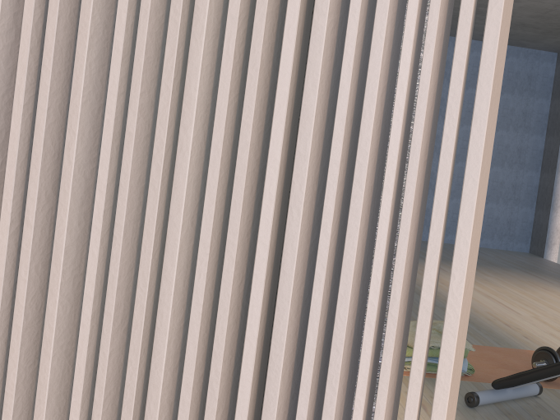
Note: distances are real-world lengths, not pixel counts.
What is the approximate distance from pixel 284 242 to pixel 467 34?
11.1 inches

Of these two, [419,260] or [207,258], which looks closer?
[207,258]

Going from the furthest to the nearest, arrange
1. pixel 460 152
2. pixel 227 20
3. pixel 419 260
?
pixel 460 152
pixel 419 260
pixel 227 20

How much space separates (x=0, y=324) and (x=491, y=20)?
572 mm

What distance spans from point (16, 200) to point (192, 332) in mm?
212

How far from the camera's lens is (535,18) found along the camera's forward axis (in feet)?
25.6

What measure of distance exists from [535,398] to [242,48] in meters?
3.13

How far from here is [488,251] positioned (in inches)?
372

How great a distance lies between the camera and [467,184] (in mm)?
748

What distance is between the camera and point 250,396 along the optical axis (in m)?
0.75

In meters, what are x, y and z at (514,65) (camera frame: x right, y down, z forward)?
(3.17, -1.96, 9.69)

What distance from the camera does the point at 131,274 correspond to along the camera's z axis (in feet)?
2.44

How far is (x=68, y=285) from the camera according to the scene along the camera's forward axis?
0.73 metres

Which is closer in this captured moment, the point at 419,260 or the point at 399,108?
the point at 399,108

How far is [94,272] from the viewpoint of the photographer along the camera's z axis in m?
0.72

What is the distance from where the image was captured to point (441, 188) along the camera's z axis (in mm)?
743

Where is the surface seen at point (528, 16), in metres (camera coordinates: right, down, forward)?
(2.70, -2.11, 7.74)

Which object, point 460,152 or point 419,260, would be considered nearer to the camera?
point 419,260

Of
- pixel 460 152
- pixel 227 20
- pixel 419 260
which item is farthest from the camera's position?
pixel 460 152

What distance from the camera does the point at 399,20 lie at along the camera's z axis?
0.76 m

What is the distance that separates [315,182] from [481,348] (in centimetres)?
376

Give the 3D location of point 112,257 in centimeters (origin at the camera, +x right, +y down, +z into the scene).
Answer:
(-16, 5, 72)

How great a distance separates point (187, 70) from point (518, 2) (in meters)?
7.19
